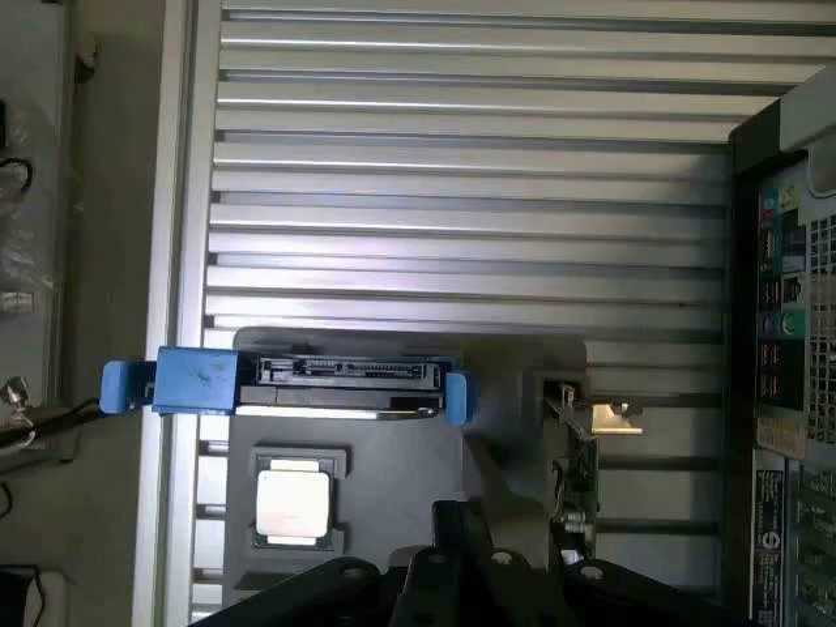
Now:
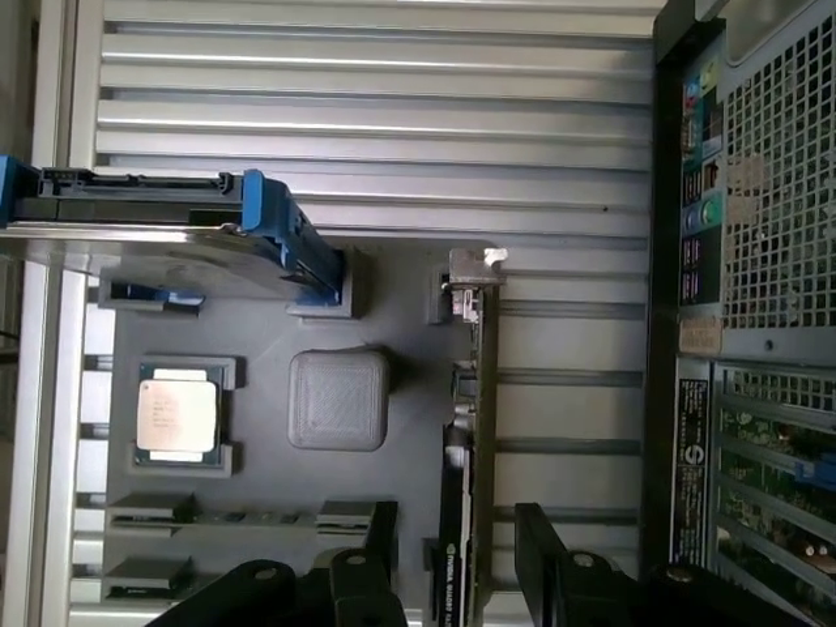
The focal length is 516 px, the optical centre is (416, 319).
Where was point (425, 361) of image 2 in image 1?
[517, 449]
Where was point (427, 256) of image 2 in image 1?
[518, 352]
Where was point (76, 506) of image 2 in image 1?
[194, 580]
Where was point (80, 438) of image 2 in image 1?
[196, 518]
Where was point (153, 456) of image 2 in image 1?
[270, 540]
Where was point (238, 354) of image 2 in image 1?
[345, 444]
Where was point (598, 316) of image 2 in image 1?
[676, 406]
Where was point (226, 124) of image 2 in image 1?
[328, 226]
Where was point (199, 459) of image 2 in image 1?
[312, 543]
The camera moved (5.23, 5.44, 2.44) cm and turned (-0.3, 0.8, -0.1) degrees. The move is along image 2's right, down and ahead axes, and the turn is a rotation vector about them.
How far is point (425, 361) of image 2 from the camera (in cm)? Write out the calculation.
Same point in image 1: (517, 449)
Lens distortion: small
With the camera's turn undone = (517, 449) rotated by (0.3, -0.8, 0.1) degrees = (509, 446)
Shift in y = 446 - 361 = 85 px
Pixels from centre = 446 - 319 = 127 px
Depth = (focal length * move down - pixels from centre * move ahead) / shift = (516 * 5.44 - 127 * 2.44) / 85 = (2807.04 - 309.88) / 85 = 2497.16 / 85 = 29.4 cm
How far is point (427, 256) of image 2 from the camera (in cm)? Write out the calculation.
Same point in image 1: (518, 352)
Lens distortion: small
With the camera's turn undone = (518, 352) rotated by (0.3, -0.8, 0.1) degrees = (510, 349)
Shift in y = 349 - 256 = 93 px
Pixels from centre = 349 - 319 = 30 px
Depth = (focal length * move down - pixels from centre * move ahead) / shift = (516 * 5.44 - 30 * 2.44) / 93 = (2807.04 - 73.2) / 93 = 2733.84 / 93 = 29.4 cm
